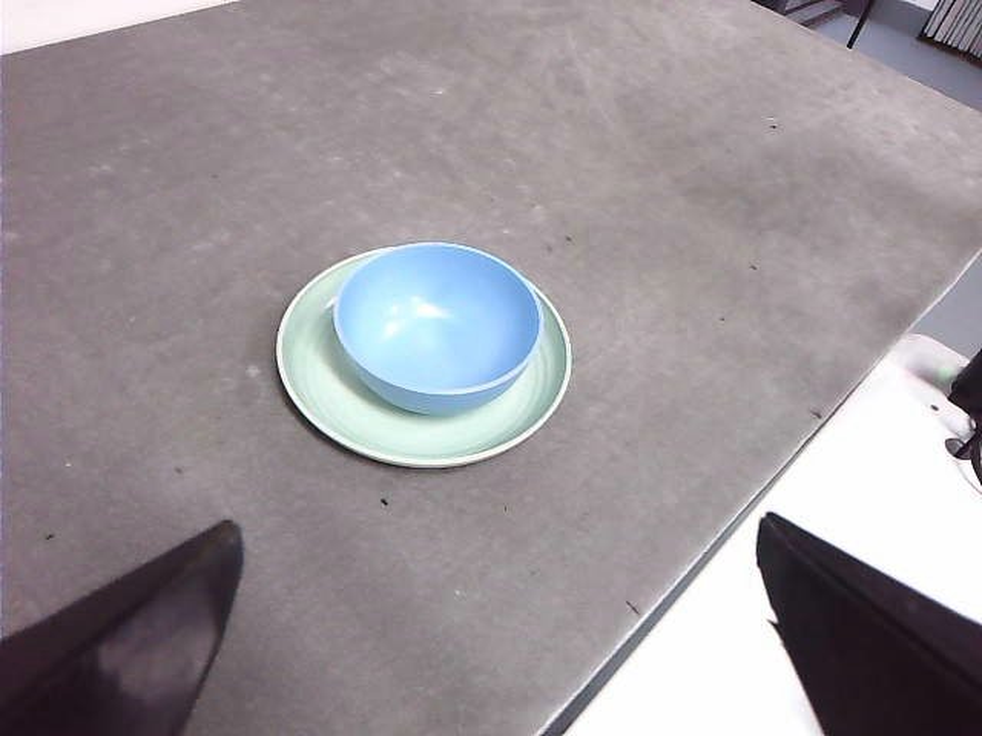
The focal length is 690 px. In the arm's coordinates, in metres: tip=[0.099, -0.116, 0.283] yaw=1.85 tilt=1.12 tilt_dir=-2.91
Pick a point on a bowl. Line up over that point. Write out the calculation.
Bowl: pixel (438, 324)
Going straight down, the gripper lands: below the image
Error right in the image: about -0.027 m
Error up in the image: about 0.313 m
Image right, in the arm's axes = (cos(yaw), sin(yaw)) = (cos(1.85), sin(1.85)) = (-0.276, 0.961)
Image up, in the arm's axes = (-sin(yaw), cos(yaw)) = (-0.961, -0.276)
Move = error right * image right + error up * image up = -0.027 * (-0.276, 0.961) + 0.313 * (-0.961, -0.276) = (-0.293, -0.112) m
New position = tip + move = (0.099, -0.116) + (-0.293, -0.112) = (-0.194, -0.228) m
Distance to move = sqrt((-0.293)^2 + (-0.112)^2) = 0.314 m
Lined up already (within 0.02 m)? 0.314 >= 0.02, so no
